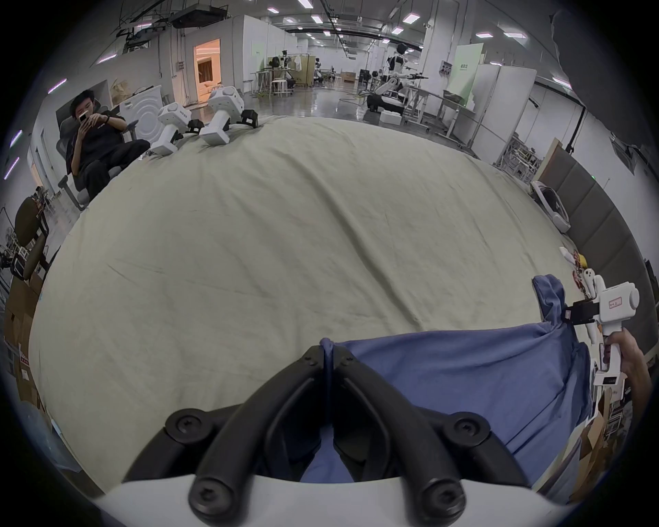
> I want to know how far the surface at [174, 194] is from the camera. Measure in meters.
0.287 m
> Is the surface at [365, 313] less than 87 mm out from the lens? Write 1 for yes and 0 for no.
0
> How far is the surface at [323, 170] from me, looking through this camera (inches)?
13.9 in
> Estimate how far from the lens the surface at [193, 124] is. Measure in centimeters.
47.2 cm
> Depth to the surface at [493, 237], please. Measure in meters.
0.304 m
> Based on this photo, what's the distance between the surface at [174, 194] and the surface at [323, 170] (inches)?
12.0 in
